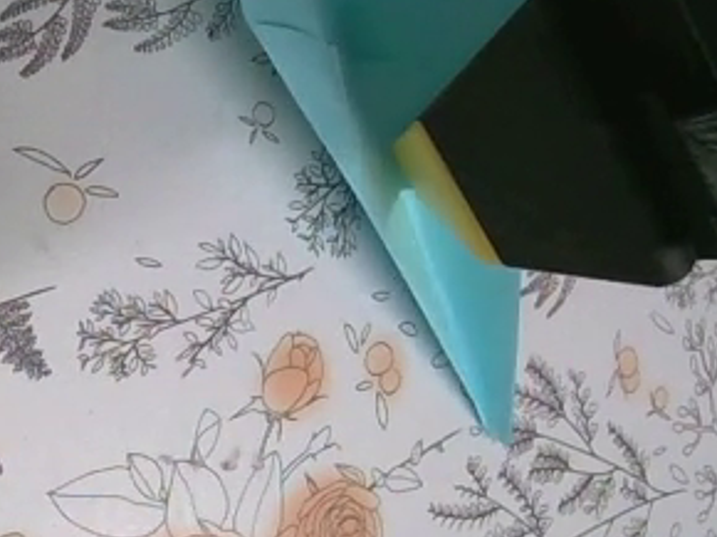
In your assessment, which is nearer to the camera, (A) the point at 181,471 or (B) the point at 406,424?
(A) the point at 181,471

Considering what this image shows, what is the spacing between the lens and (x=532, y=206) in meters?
0.190

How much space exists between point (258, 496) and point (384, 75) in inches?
3.89

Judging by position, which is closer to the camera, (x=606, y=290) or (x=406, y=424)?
(x=406, y=424)

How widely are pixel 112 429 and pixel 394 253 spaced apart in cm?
7.6

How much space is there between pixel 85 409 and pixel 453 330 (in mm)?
96

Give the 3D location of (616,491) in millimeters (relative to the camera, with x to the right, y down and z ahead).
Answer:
(74, 65, 295)

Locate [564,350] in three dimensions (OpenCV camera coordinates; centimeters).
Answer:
(5.7, 2.3, 28.0)

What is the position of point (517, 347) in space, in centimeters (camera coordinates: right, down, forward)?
(4.2, 2.1, 26.6)

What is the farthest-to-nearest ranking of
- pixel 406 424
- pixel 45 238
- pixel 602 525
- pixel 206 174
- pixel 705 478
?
pixel 705 478 → pixel 602 525 → pixel 406 424 → pixel 206 174 → pixel 45 238

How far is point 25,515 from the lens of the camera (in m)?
0.172

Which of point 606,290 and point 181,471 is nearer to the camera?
point 181,471

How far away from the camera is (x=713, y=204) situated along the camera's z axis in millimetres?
156

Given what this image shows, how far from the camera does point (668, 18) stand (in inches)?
6.49

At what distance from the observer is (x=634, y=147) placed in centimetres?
17.6

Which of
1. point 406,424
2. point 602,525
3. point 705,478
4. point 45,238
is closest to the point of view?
point 45,238

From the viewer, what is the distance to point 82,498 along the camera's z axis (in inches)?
7.07

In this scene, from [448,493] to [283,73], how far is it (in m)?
0.115

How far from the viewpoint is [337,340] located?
8.81 inches

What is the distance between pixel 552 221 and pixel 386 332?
0.193ft

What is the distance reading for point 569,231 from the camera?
0.619 ft

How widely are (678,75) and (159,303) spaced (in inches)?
4.09

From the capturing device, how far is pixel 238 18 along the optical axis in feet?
0.681
